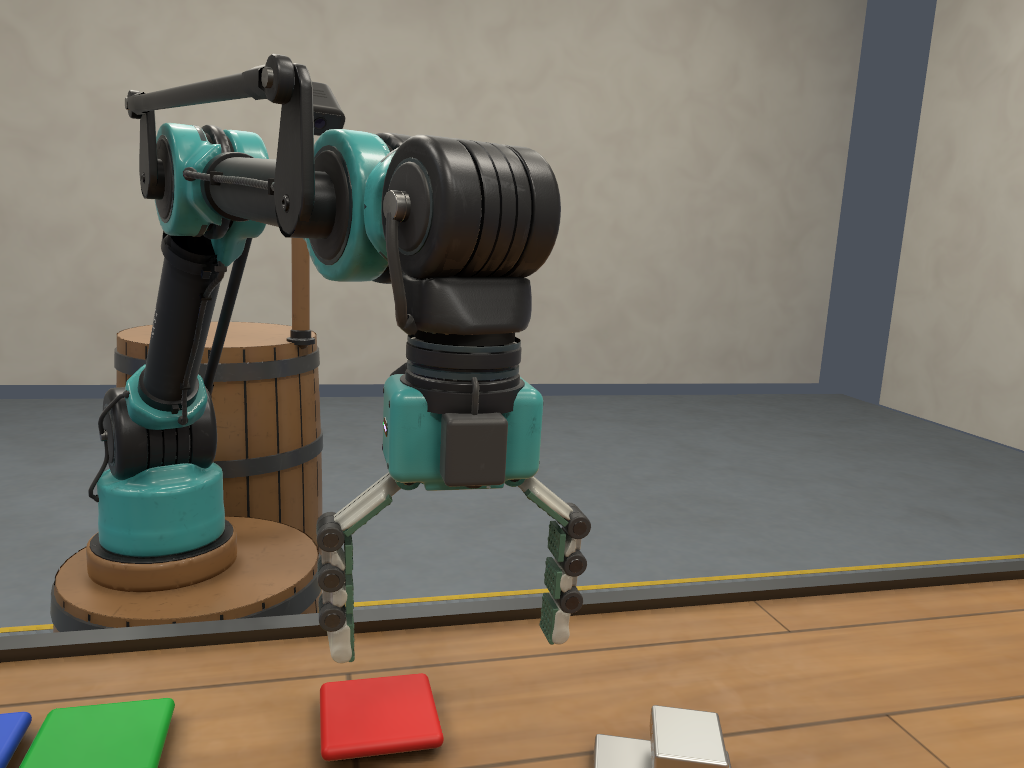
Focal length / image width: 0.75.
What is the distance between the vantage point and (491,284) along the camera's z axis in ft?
1.34

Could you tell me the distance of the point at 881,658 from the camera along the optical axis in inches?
29.52

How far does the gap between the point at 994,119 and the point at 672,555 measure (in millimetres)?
4199

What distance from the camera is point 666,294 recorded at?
658.3 centimetres

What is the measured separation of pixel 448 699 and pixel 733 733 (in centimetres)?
23.4

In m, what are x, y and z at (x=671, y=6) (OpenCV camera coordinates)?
(1.259, -2.979, 6.102)

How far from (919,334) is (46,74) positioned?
647.4 cm

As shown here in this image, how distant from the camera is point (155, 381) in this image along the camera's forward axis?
97.9cm

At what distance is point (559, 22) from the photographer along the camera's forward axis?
19.403 ft

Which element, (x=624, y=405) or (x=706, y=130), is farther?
(x=706, y=130)

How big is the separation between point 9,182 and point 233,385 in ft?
16.56

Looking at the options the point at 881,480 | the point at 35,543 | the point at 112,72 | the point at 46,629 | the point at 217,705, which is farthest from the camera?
the point at 112,72

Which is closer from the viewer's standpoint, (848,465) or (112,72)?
(848,465)

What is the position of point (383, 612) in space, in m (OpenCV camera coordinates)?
(-0.127, 0.227, 0.767)

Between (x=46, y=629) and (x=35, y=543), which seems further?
(x=35, y=543)

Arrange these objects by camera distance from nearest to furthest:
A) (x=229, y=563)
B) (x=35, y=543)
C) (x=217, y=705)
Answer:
(x=217, y=705) < (x=229, y=563) < (x=35, y=543)

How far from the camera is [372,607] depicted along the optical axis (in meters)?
2.55

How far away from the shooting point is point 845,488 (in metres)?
4.06

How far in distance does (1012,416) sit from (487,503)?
3761mm

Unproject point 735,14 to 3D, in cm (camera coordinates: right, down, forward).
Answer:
(180.4, -298.3, 624.3)

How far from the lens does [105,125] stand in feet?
17.40

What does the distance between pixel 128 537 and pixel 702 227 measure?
19.993ft

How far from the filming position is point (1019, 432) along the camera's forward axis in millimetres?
5056
